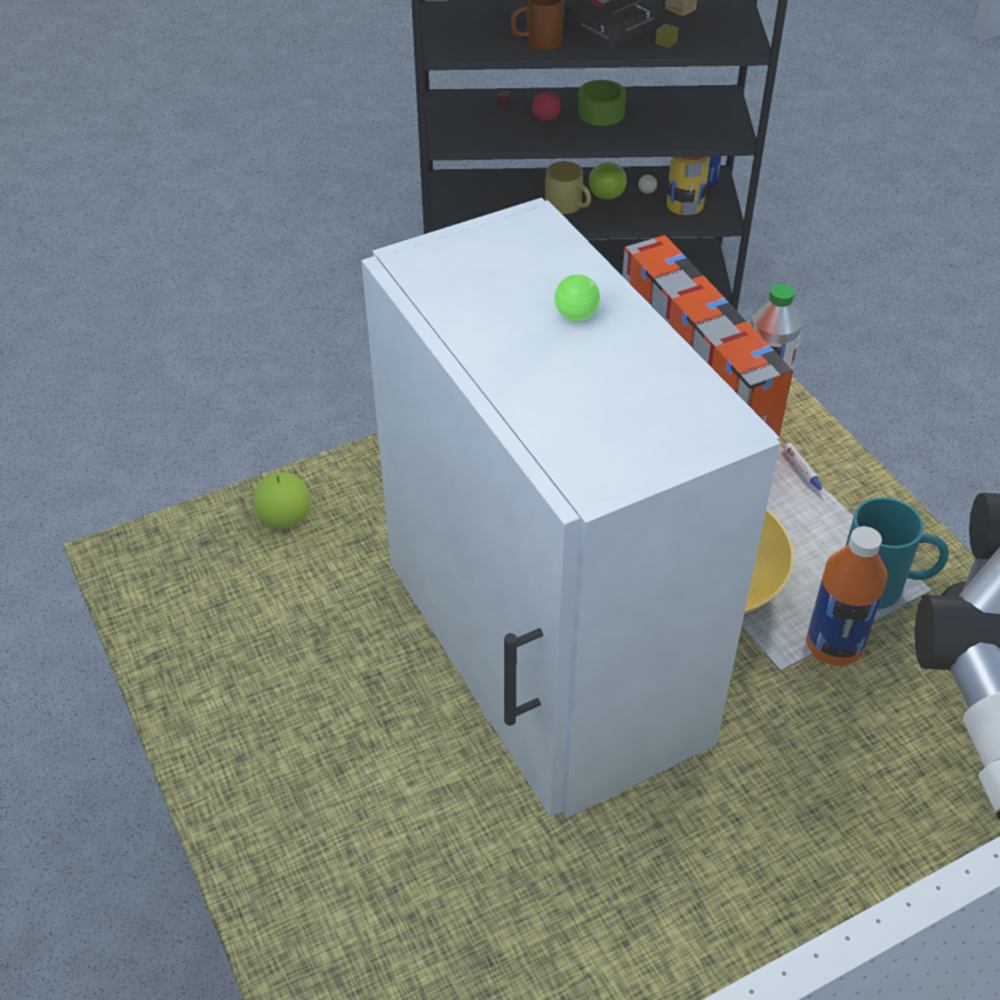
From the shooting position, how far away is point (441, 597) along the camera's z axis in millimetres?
1397

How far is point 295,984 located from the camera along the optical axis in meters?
1.209

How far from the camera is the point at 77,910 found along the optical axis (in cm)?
198.6

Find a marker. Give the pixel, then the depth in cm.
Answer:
[802,466], 164.1 cm

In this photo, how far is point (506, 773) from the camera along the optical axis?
1360 mm

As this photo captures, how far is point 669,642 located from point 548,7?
1657 mm

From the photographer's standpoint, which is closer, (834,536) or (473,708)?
(473,708)

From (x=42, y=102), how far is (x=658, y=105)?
176.6cm

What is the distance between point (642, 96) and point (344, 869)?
198.2 centimetres

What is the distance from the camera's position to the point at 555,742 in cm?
122.5

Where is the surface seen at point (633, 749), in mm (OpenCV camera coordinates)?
(130, 244, 1296)

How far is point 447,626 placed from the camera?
4.649 ft

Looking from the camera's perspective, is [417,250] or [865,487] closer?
[417,250]

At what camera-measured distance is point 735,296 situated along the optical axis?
114.86 inches

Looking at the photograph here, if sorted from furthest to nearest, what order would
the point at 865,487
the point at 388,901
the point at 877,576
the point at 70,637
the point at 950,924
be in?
the point at 70,637, the point at 865,487, the point at 877,576, the point at 388,901, the point at 950,924

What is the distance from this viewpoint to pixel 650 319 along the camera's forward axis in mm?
1170

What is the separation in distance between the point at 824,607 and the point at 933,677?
155 millimetres

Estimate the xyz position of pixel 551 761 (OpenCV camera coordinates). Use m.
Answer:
(0.048, 0.246, 1.250)
